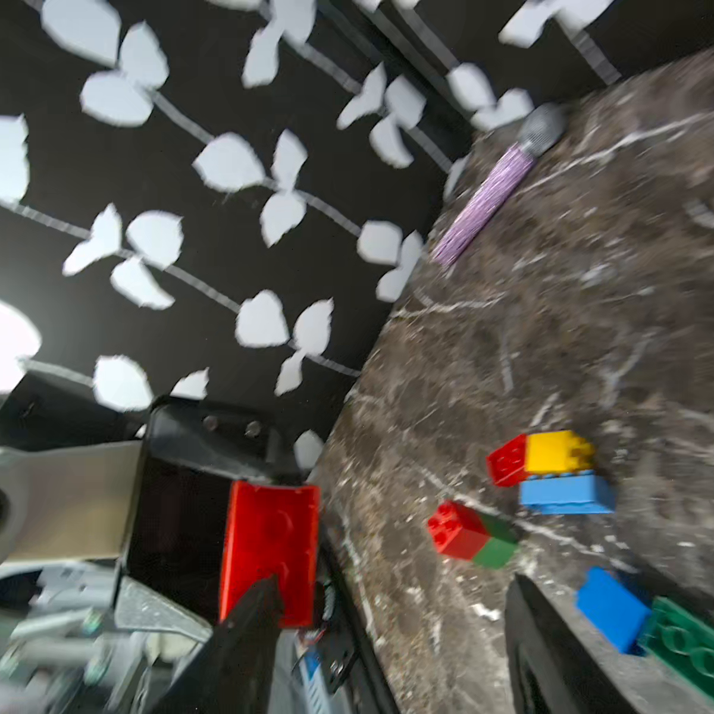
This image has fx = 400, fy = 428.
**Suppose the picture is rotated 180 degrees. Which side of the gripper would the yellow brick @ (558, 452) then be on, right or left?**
Left.

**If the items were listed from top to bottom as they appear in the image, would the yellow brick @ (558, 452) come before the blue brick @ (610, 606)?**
Yes.

